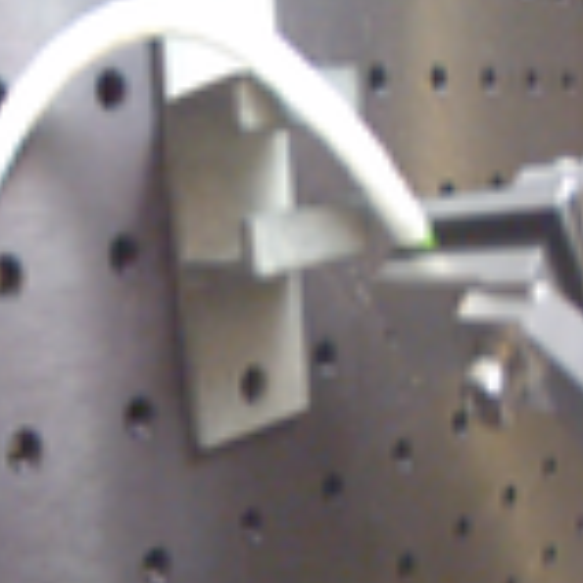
Input: Does the spot at (264, 243) or the spot at (168, 312) sit farther from the camera? Return JSON.
Output: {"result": "spot at (168, 312)"}
Input: how far the spot at (414, 380) from the spot at (435, 106)
In millimetres, please. Return JSON.
Output: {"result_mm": 58}
Input: For the log: distance between the spot at (264, 243) and the spot at (65, 524)? In millimetres, please. Return JSON.
Output: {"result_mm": 58}
Input: Who's closer to the camera, the spot at (435, 106) or the spot at (65, 524)? Return JSON.
Output: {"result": "spot at (65, 524)"}
Input: Distance from the spot at (510, 161) to the spot at (209, 99)? In millimetres, please. Return JSON.
Output: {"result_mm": 123}
Input: Looking at this photo, what's the depth of the spot at (510, 161)? In millimetres, please. Return JSON.
Output: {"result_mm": 223}
Input: How far does the spot at (209, 99) lie from the point of view of this shot? In millimetres, please. Return JSON.
Output: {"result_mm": 134}
Input: the depth at the spot at (414, 380)? In millimetres, please. Return JSON.
Output: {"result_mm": 196}
